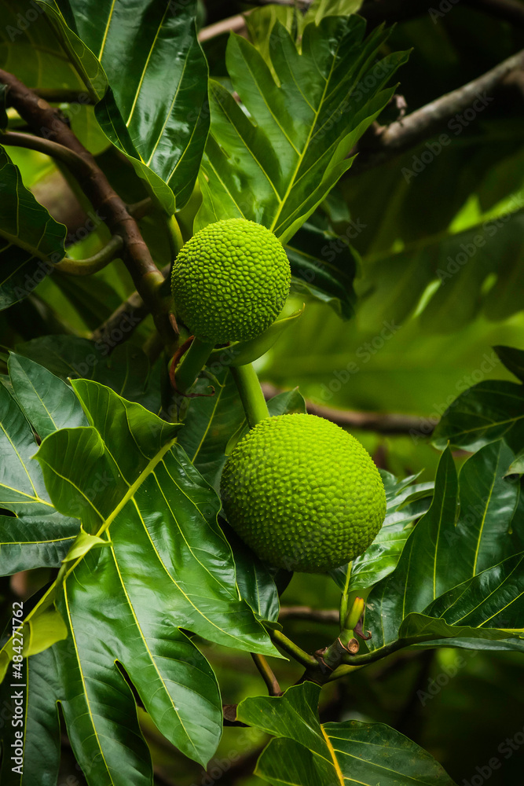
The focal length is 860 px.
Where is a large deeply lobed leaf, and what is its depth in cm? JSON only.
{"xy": [291, 121], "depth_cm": 95.7}
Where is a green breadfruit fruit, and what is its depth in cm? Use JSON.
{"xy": [302, 493], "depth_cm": 76.9}
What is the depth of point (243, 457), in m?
0.805
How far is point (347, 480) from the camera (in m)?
0.777
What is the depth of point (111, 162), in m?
1.180
